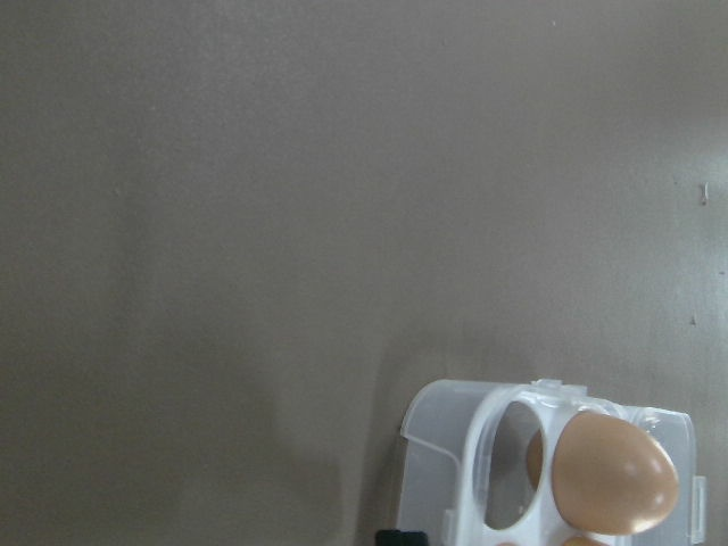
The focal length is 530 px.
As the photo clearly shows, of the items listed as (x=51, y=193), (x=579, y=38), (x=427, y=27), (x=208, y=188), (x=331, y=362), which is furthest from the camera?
(x=579, y=38)

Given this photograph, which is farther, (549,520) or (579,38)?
(579,38)

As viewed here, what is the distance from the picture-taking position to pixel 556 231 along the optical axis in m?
0.263

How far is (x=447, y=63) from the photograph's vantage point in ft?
0.706

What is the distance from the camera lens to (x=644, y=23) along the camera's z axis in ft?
1.133

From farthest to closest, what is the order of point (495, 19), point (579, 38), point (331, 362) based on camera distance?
point (579, 38), point (495, 19), point (331, 362)

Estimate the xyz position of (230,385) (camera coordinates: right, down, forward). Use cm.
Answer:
(-3.8, 3.0, 14.8)

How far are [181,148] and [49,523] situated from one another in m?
0.096

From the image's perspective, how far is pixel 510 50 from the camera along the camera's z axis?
0.244m

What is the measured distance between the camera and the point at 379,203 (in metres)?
0.188

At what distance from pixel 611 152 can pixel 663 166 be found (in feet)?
0.247

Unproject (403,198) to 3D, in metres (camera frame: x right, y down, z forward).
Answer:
(0.014, -0.029, 0.195)

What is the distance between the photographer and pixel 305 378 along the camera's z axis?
16.4 centimetres

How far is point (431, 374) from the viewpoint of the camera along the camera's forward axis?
0.200 meters

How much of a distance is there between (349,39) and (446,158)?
0.194 feet

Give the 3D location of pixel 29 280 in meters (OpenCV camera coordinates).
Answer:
(-0.075, 0.001, 0.118)

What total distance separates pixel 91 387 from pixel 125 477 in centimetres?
2.4

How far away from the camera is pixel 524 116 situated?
24.9 centimetres

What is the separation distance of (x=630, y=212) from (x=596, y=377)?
10.6cm

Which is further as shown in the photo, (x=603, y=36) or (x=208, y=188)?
(x=603, y=36)

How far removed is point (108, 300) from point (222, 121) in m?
0.059

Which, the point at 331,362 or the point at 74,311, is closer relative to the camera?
the point at 74,311

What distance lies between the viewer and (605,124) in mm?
302
